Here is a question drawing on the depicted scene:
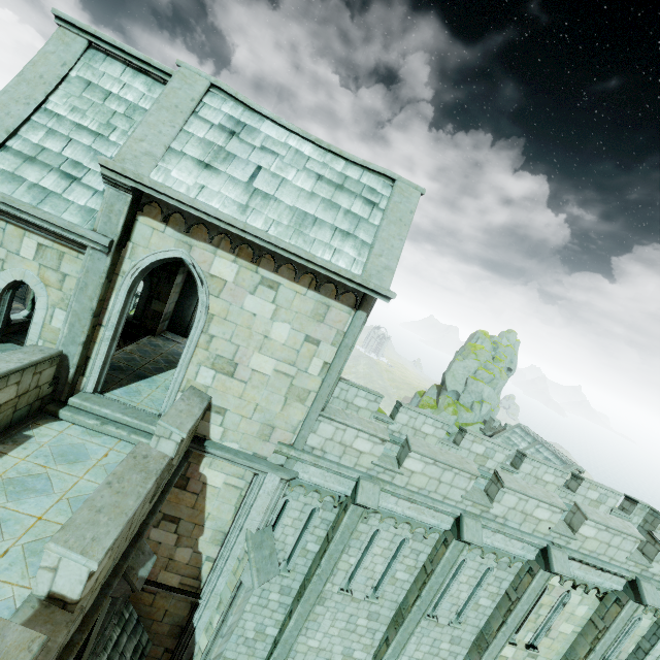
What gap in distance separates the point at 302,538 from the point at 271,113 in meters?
11.9

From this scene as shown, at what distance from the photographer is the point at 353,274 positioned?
7629mm

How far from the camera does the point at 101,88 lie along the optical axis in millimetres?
8344

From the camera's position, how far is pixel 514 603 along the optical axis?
1069cm

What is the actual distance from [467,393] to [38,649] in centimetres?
5126

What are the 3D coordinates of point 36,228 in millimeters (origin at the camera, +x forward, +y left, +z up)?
(7398, 6578, 2277)

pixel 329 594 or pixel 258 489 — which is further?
pixel 329 594

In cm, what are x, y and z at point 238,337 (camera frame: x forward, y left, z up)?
(847, 234, -20)

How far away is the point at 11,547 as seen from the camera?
505cm

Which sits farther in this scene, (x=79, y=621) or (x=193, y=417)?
(x=193, y=417)

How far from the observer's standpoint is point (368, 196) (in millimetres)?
8406

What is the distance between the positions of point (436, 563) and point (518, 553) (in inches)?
109

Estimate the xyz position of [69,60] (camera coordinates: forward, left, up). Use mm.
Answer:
(8180, 6454, 6684)

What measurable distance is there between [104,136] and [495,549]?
16.3 m

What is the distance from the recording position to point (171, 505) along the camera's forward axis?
9328mm

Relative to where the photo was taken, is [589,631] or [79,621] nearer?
[79,621]

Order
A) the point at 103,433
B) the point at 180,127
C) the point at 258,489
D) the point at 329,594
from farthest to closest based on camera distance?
the point at 329,594, the point at 258,489, the point at 103,433, the point at 180,127

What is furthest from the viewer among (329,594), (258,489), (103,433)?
(329,594)

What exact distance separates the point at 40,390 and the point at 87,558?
5.24m

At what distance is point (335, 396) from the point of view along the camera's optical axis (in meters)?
12.6

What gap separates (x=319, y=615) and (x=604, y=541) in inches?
377

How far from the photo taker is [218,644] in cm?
969

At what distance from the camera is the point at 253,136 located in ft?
26.1
